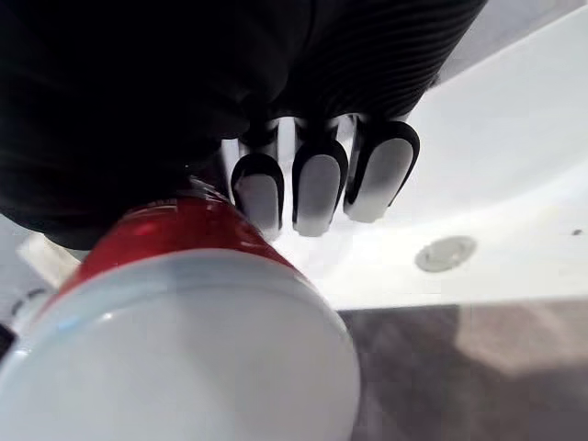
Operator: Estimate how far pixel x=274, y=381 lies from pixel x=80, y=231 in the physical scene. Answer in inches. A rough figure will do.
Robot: 3 in.
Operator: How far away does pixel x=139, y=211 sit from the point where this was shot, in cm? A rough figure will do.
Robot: 7 cm.
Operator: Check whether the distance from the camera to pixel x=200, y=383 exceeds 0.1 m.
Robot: No.
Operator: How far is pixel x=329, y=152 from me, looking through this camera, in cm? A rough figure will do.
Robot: 9 cm.
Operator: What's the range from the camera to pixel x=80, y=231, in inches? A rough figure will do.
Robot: 3 in.
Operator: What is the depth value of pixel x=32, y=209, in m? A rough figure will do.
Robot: 0.07 m.
